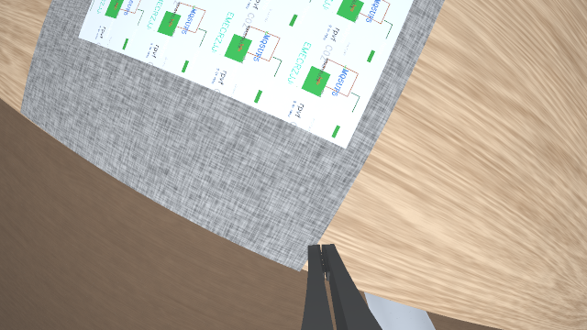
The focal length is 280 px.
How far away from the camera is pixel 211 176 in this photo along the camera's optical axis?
0.812ft

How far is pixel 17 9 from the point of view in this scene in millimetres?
204

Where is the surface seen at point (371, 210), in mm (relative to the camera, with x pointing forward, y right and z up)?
(252, 72, -42)

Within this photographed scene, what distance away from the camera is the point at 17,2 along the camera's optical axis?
0.201m

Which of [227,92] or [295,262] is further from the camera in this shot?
[295,262]

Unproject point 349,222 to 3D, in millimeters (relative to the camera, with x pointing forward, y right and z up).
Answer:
(255, 52, -53)

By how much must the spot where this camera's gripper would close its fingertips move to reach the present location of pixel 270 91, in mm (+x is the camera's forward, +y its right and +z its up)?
(103, -32, 99)

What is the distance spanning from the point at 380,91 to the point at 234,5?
0.145m

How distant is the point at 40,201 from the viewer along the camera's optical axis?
3.586 ft

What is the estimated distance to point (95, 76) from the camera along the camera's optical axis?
0.227 meters

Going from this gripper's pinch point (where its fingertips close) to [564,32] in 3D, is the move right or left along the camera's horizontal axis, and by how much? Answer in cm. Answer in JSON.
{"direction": "right", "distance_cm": 30.8}

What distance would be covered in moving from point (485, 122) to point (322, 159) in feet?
0.544

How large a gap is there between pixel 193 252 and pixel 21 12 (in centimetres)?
107.3

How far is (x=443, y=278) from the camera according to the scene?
270 millimetres

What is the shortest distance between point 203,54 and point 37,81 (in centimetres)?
22.4

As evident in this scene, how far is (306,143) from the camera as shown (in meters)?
0.239

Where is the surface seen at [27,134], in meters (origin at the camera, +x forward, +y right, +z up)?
(1.009, -1.386, 0.160)

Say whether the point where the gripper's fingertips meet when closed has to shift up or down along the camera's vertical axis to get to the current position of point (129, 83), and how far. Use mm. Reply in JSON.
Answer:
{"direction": "up", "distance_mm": 114}

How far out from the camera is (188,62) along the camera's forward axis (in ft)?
0.735

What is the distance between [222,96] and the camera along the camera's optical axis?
0.758 ft

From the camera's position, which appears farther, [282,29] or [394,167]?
[394,167]

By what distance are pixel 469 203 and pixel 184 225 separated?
1.061 m

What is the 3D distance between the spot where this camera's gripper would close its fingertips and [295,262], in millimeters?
152

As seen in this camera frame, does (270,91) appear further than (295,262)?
No

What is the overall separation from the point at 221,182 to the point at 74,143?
17.7 centimetres
